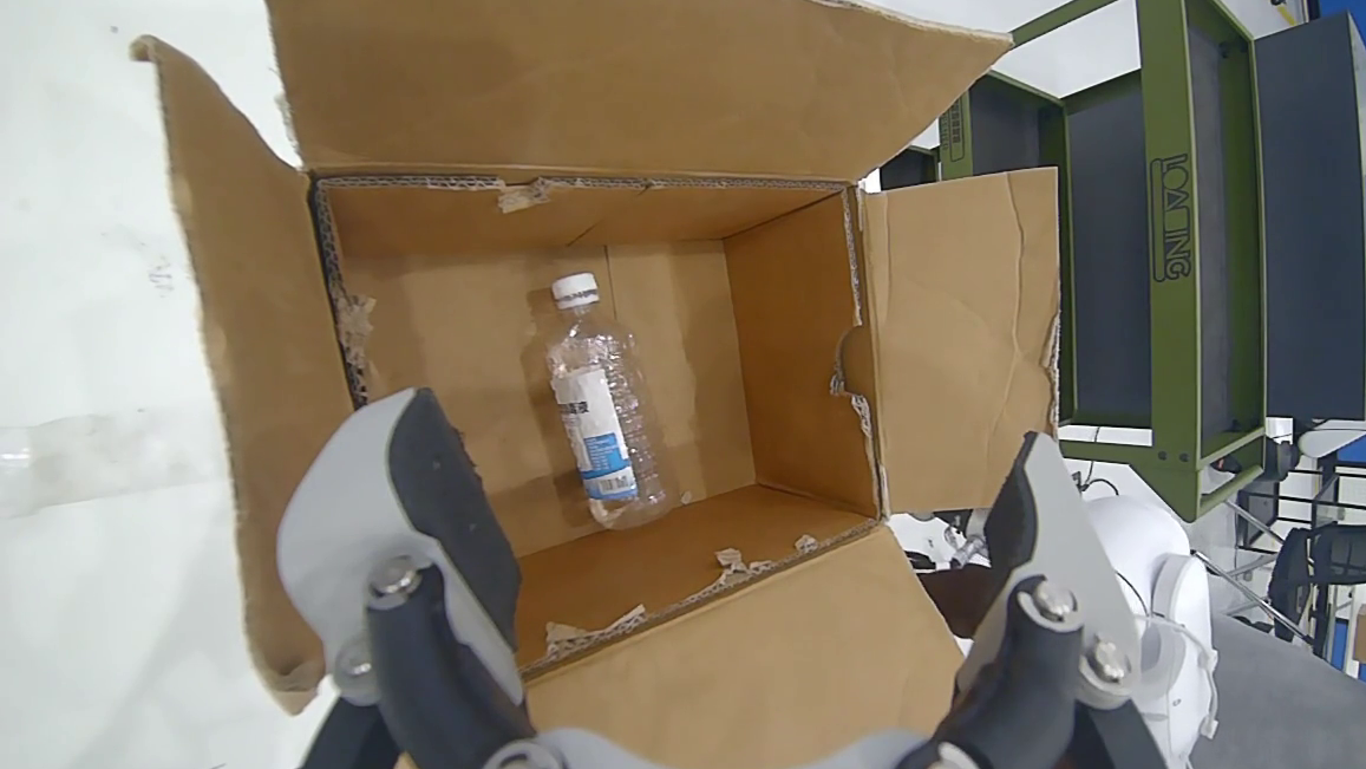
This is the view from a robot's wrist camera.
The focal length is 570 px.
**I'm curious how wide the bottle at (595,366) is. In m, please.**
0.060 meters

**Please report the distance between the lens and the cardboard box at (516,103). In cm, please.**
21.2 centimeters

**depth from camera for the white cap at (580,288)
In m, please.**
0.386 meters

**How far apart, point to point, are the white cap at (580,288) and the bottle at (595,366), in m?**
0.056 meters

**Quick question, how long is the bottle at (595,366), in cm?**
18.2 centimeters

